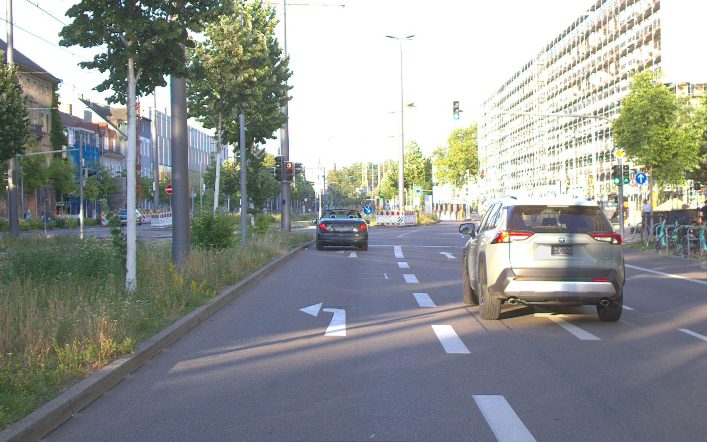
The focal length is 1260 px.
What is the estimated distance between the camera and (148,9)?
19.4m

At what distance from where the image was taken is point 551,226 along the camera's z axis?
15.5 meters

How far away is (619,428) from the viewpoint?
29.1ft

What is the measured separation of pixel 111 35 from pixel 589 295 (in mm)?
7945

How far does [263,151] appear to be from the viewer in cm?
3877

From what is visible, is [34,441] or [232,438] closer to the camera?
[34,441]

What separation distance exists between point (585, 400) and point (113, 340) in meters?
4.23

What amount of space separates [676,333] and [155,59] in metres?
8.39

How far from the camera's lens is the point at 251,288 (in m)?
21.4

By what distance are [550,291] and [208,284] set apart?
7001 mm

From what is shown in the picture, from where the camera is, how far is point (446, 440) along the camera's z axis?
27.3ft

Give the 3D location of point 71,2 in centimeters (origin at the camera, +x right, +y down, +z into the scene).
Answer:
(-414, -315, 1867)

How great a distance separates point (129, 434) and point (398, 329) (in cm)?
765

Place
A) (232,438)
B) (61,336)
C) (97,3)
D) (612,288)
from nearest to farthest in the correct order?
(232,438) → (61,336) → (612,288) → (97,3)

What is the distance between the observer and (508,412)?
376 inches

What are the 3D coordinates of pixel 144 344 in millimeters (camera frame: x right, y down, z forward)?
(-1939, 1197, 11840)

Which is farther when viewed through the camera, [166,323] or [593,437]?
[166,323]

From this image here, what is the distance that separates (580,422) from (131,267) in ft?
36.3

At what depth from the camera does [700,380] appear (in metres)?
11.5

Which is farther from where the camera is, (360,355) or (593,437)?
(360,355)

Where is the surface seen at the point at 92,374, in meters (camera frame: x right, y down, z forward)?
(-2.15, 1.31, 10.50)

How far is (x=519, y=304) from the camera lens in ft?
51.5

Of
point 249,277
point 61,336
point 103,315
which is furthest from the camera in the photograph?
point 249,277
